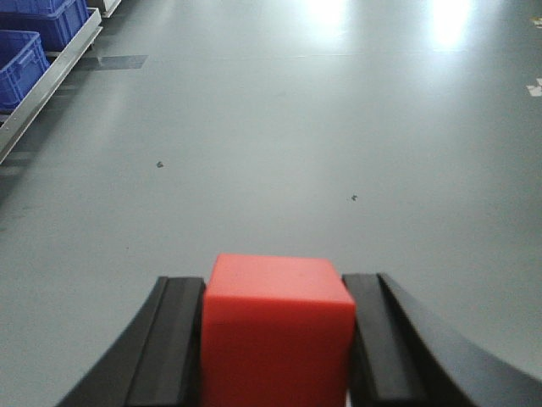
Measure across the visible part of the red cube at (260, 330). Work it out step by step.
True size ≈ 3.3 cm
Opposite edges: (200, 329), (353, 334)
Apparent size = √((353 - 200)² + (334 - 329)²) = 153 px
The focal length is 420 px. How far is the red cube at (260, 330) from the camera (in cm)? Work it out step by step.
Distance = focal length × true size / apparent size = 420 × 3.3 / 153 = 9.1 cm
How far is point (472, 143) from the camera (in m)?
1.554
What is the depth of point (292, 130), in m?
1.728
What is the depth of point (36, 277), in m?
1.373
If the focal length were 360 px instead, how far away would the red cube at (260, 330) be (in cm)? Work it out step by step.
Distance = focal length × true size / apparent size = 360 × 3.3 / 153 = 7.8 cm
